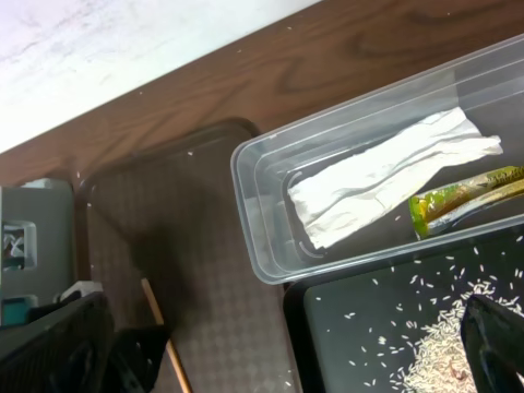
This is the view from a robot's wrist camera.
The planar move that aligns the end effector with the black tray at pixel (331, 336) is 5.0 cm to the right and 22.0 cm down.
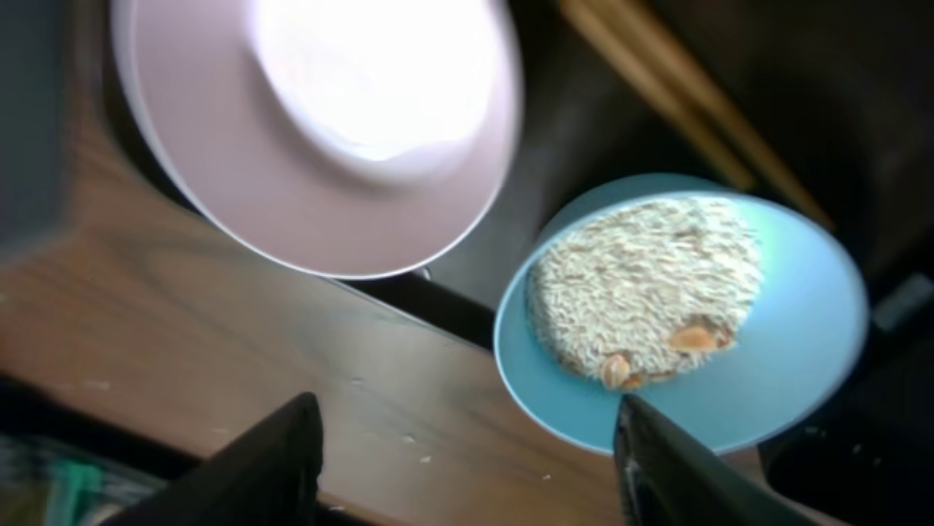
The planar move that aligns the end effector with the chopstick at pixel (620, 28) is 5.0 cm to the right and 7.6 cm up.
